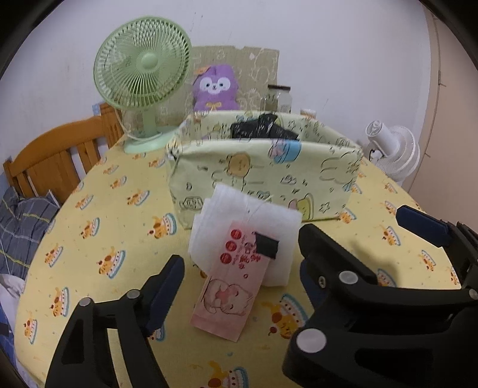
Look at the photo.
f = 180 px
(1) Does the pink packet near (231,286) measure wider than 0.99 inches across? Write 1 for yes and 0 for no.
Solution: 1
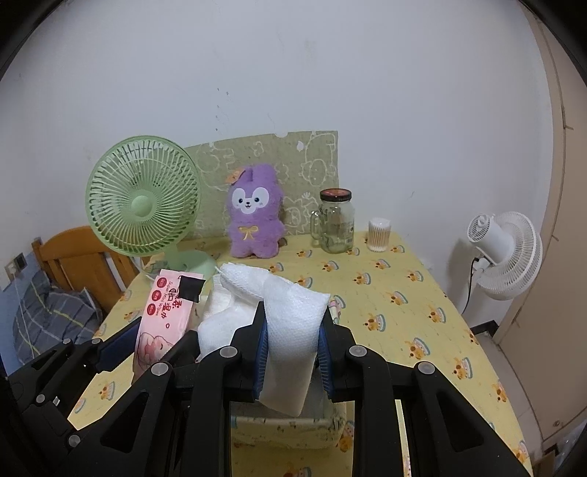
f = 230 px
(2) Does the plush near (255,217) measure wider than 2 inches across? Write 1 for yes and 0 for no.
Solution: 1
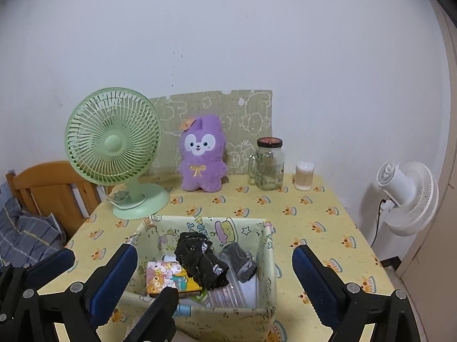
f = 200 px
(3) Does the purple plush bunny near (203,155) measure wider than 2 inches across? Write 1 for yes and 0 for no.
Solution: 1
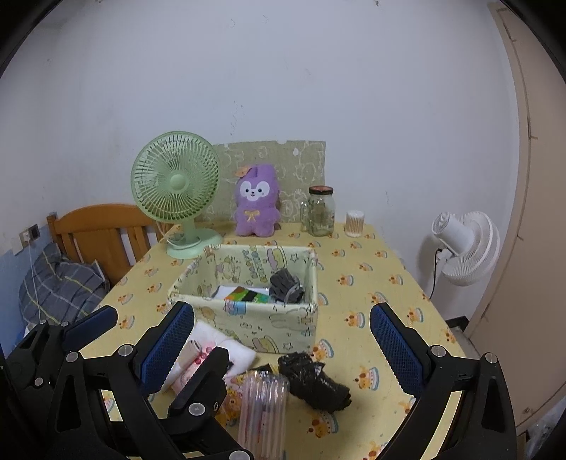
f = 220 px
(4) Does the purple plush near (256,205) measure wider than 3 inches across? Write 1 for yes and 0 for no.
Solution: 1
